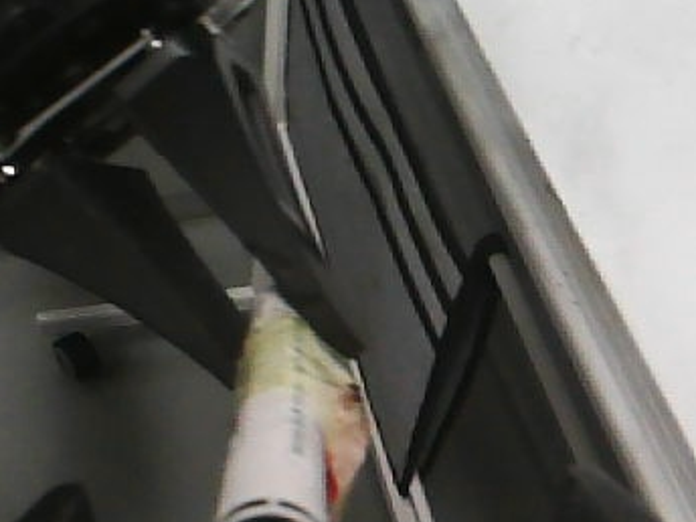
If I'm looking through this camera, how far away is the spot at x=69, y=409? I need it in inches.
51.0
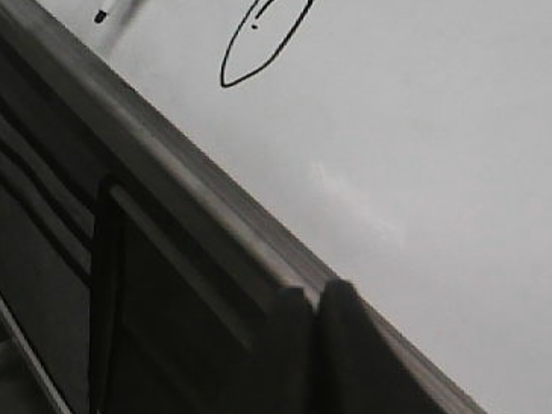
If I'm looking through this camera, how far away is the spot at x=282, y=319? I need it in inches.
4.0
